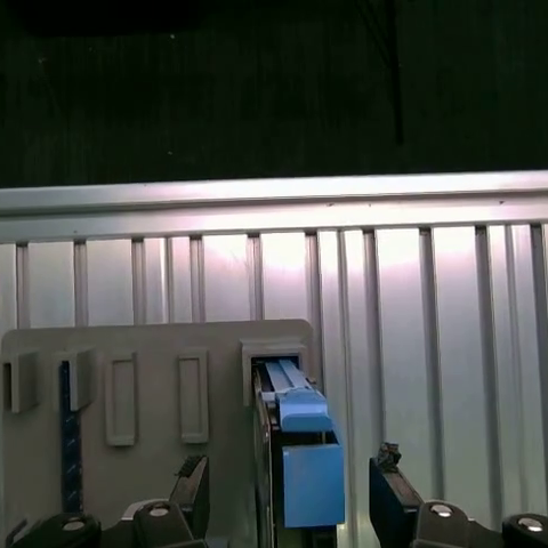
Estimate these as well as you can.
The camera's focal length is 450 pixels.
The longest side of the grey holder block at (126, 378) is approximately 55 mm.
To fit around the grey holder block at (126, 378), the fingers should spread 19 mm.
Of the grey holder block at (126, 378) and the racked disk at (309, 481), the more distant from the viewpoint is the grey holder block.
From the grey holder block at (126, 378) to the racked disk at (309, 481) it is 174 mm.
